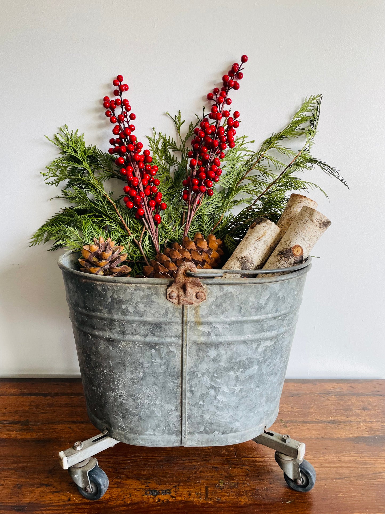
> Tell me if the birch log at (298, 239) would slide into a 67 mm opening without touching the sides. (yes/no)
yes
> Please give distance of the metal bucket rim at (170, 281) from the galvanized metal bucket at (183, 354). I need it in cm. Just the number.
11.7
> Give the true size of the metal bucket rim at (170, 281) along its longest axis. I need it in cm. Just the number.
35.5
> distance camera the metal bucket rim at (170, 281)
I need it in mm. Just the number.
725
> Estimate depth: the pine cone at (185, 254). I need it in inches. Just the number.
32.3
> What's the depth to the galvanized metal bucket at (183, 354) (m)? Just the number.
0.757
